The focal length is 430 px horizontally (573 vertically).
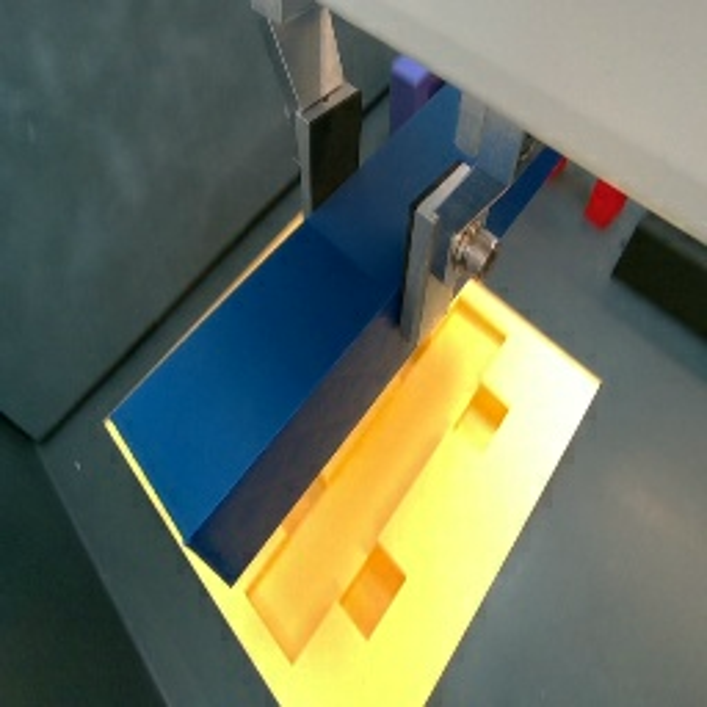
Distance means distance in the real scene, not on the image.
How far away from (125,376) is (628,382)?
0.405 m

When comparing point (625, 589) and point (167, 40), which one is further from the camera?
point (167, 40)

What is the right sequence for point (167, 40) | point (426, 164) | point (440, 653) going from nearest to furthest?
point (426, 164) → point (440, 653) → point (167, 40)

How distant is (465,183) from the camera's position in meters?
0.108

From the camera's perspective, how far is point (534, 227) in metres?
0.394

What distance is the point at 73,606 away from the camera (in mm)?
265

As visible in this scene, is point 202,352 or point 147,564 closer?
point 202,352

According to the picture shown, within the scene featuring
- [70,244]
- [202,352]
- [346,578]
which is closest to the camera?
[202,352]

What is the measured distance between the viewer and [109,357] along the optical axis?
1.186ft

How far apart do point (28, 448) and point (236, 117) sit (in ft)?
0.894

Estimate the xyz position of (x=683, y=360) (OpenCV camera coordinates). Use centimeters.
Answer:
(26.2, 0.2, 33.1)

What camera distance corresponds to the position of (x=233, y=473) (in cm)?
10.4

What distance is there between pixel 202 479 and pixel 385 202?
0.278 ft

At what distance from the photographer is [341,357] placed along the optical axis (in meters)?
0.117

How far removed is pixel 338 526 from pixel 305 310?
162mm

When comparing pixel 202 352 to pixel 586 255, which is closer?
pixel 202 352

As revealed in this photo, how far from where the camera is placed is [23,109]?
0.320 metres

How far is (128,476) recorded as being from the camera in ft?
1.082

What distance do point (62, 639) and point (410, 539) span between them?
202 millimetres

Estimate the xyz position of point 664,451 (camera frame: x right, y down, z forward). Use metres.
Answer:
(0.228, 0.051, 0.306)

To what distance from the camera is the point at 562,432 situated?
262 mm

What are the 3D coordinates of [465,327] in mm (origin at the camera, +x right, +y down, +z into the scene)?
(85, -16, 306)

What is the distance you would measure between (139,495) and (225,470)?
10.20 inches
